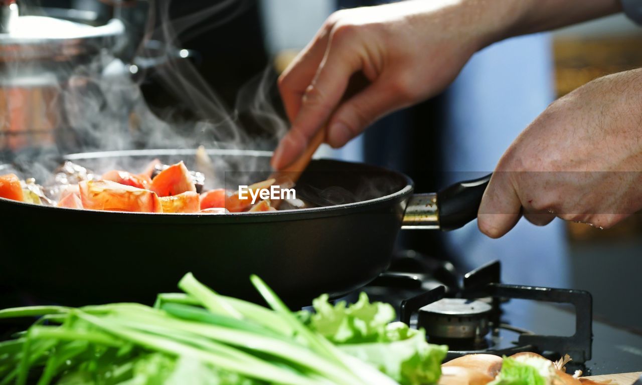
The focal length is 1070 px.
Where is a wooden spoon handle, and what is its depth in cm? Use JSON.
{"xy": [298, 164], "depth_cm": 67.1}
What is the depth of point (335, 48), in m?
0.685
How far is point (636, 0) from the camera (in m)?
0.709
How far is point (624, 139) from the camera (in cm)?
55.6
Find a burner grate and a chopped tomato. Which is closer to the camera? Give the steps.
Burner grate: pixel (503, 332), depth ~ 60.9 cm
Chopped tomato: pixel (117, 197), depth ~ 52.1 cm
Comparison: 52.1 < 60.9
Closer to the camera: chopped tomato
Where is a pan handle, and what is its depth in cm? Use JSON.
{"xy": [446, 206], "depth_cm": 57.5}
